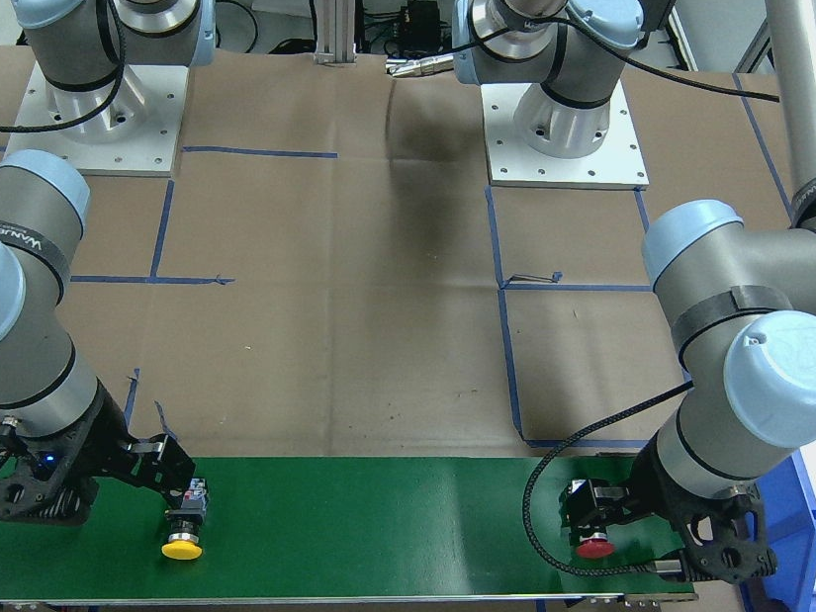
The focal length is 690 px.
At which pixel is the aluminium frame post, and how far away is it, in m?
(335, 0), 1.089 m
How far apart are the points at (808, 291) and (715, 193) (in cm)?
67.5
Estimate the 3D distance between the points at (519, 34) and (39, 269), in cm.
64.8
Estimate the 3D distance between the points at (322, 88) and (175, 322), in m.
0.492
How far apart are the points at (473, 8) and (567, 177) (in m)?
0.305
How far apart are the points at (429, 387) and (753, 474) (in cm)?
47.0
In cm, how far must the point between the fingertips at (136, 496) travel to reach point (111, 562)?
8.5
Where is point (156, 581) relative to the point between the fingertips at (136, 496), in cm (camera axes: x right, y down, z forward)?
1.6, 8.9, 1.4
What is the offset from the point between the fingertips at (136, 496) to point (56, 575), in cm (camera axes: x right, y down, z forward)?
-8.4, 8.3, 1.2
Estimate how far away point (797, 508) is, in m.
0.730
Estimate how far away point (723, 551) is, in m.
0.516
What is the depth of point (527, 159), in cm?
108.8
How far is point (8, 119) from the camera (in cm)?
109.7
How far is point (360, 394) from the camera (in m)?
0.891
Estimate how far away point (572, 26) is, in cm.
91.9
